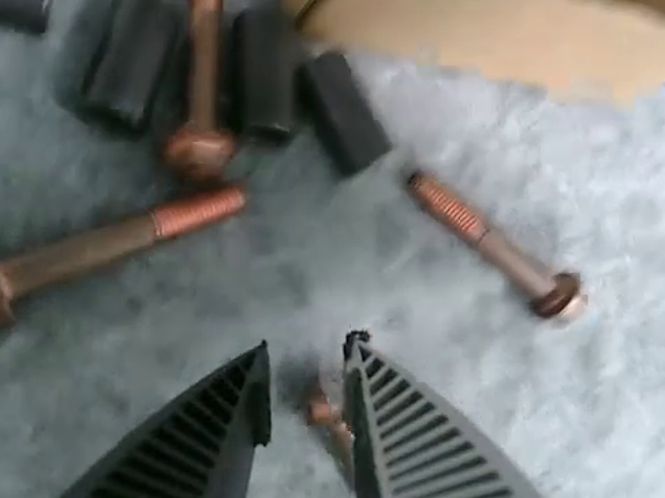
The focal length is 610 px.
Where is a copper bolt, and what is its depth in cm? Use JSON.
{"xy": [555, 292], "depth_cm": 21.0}
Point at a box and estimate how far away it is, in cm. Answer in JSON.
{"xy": [578, 21], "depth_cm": 18.3}
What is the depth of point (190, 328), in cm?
16.3
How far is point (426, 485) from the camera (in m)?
0.084
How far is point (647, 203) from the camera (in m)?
0.254
